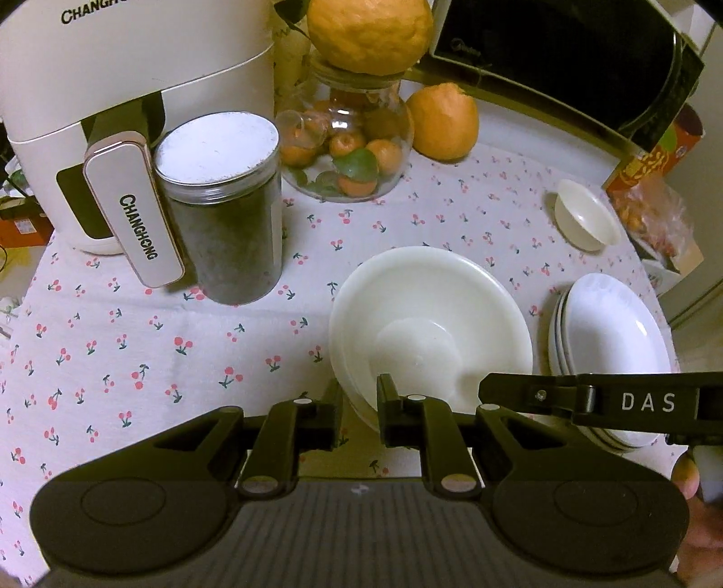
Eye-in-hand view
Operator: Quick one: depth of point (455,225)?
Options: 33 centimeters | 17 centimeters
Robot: 33 centimeters
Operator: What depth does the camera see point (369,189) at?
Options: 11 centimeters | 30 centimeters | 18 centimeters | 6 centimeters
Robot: 30 centimeters
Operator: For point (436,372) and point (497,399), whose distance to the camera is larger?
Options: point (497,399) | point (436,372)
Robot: point (436,372)
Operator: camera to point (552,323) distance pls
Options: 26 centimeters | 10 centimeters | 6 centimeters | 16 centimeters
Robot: 26 centimeters
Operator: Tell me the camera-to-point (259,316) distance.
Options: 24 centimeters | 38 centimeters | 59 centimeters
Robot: 24 centimeters
